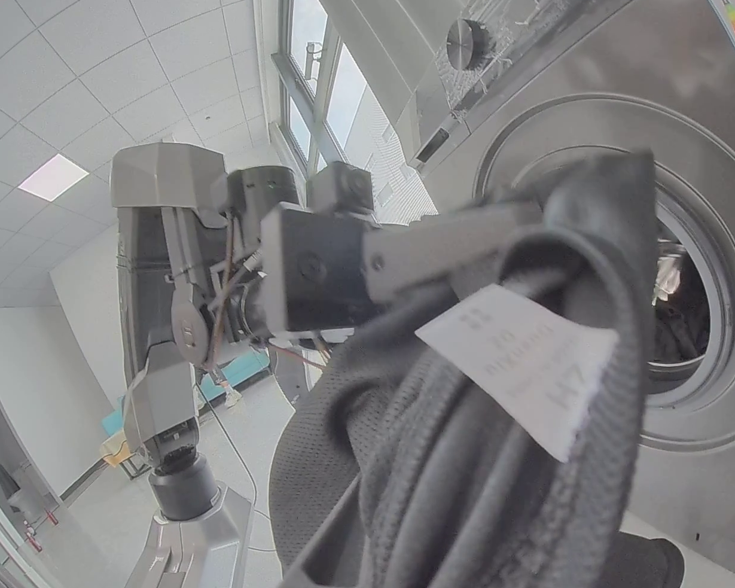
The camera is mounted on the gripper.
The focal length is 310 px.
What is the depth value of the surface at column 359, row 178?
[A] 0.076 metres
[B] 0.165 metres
B
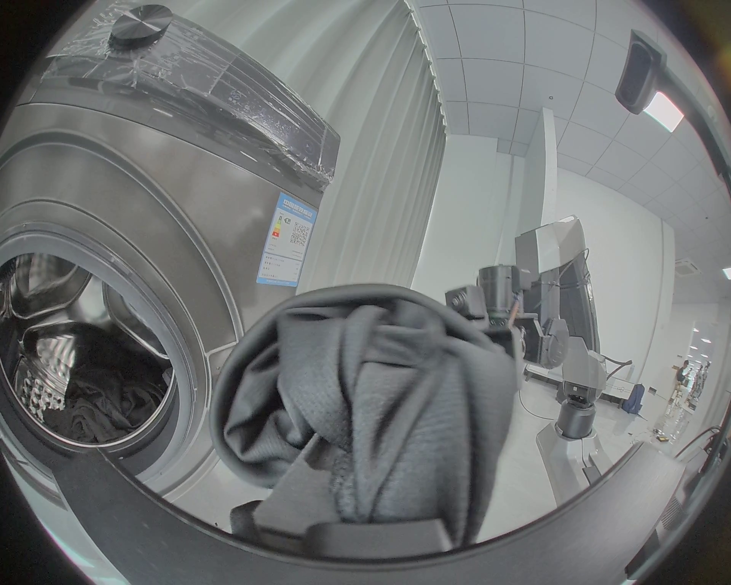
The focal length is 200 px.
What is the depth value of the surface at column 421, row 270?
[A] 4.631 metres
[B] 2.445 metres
B
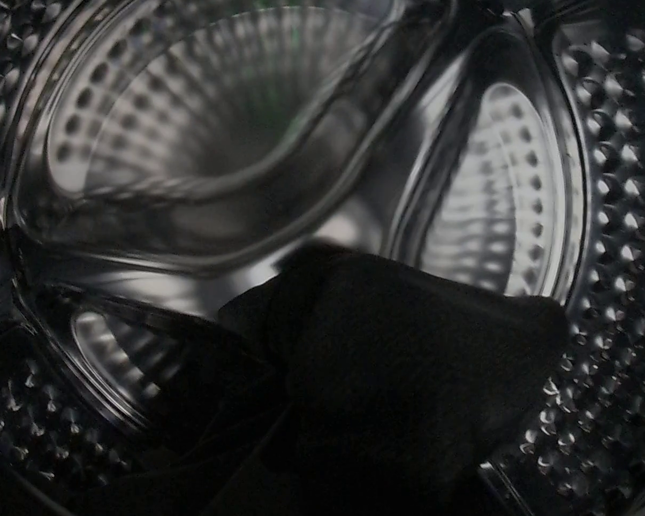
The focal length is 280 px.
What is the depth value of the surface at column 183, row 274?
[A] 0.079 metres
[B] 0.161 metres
B
